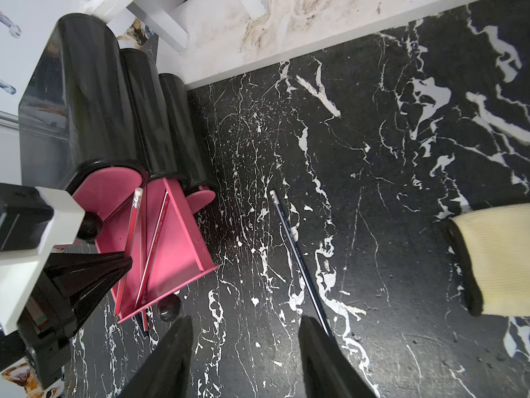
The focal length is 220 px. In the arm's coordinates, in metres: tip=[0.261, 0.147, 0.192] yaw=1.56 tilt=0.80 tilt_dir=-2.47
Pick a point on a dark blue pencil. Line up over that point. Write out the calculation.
Dark blue pencil: pixel (295, 248)
Spot straight below the gripper: (337, 270)
Error right in the image ≈ -0.045 m
Error up in the image ≈ 0.021 m
Image right, in the arm's axes = (cos(yaw), sin(yaw)) = (cos(1.56), sin(1.56)) = (0.011, 1.000)
Image up, in the arm's axes = (-sin(yaw), cos(yaw)) = (-1.000, 0.011)
Move = error right · image right + error up · image up = -0.045 · (0.011, 1.000) + 0.021 · (-1.000, 0.011) = (-0.021, -0.045) m
Target = tip + move = (0.261, 0.147) + (-0.021, -0.045) = (0.240, 0.102) m
Distance to move = √((-0.021)² + (-0.045)²) = 0.050 m
Lined up before moving (within 0.02 m)? 0.050 ≥ 0.02, so no
